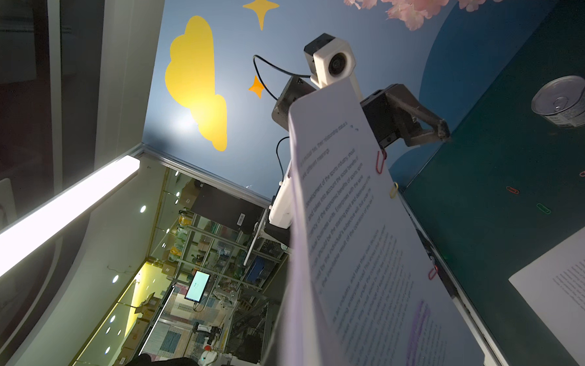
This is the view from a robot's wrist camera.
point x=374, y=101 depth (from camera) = 23.3 cm
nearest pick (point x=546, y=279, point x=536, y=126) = point x=546, y=279
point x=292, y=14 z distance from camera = 61.2 cm
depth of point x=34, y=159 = 188.8 cm
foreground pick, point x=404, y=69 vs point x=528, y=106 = point x=528, y=106
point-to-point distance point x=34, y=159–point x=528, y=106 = 307.0 cm
